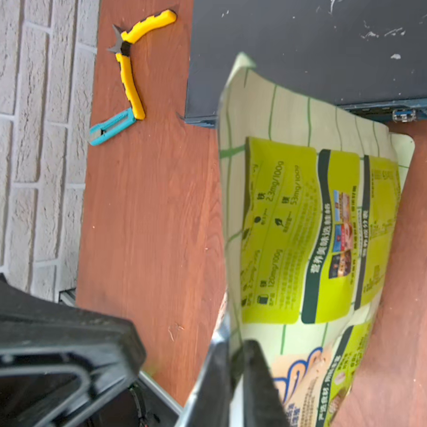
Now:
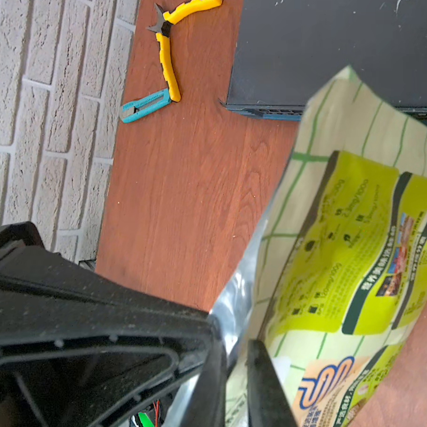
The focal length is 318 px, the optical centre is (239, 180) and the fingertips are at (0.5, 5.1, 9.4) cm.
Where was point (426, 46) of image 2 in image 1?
[359, 43]
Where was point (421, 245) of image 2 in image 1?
[366, 219]
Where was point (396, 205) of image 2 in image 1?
[324, 183]
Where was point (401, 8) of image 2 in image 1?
[335, 10]
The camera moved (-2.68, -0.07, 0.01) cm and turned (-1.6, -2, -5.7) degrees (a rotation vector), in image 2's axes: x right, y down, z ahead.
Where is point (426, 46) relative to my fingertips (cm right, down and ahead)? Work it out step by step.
In image 1: (359, 43)
Lens distortion: small
Corrected for the turn = (359, 43) rotated by (1.6, 2, 5.7) degrees = (387, 44)
Shift in x = 387 - 426 = -39 px
Pixels from centre = 387 - 239 = 148 px
Depth = (focal length · move right - pixels from centre · move ahead) / shift = (318 · (-2.68) - 148 · 0.01) / (-39) = (-852.24 - 1.48) / (-39) = -853.72 / (-39) = 21.9 cm
Right of the camera ≈ 13.0 cm
Down from the camera ≈ -8.7 cm
From the fingertips = (right, down, depth) - fingertips = (13.0, -8.7, 21.9) - (0.5, 5.1, 9.4) = (12.5, -13.8, 12.5) cm
Between the fingers? no
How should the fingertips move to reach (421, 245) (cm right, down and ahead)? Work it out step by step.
In image 1: (366, 219)
Lens distortion: small
Corrected for the turn = (366, 219) rotated by (1.6, 2, 5.7) degrees = (374, 224)
Shift in x = 374 - 421 = -47 px
Pixels from centre = 374 - 239 = 135 px
Depth = (focal length · move right - pixels from centre · move ahead) / shift = (318 · (-2.68) - 135 · 0.01) / (-47) = (-852.24 - 1.35) / (-47) = -853.59 / (-47) = 18.2 cm
Right of the camera ≈ 10.5 cm
Down from the camera ≈ 3.4 cm
From the fingertips = (right, down, depth) - fingertips = (10.5, 3.4, 18.2) - (0.5, 5.1, 9.4) = (10.0, -1.7, 8.8) cm
Between the fingers? no
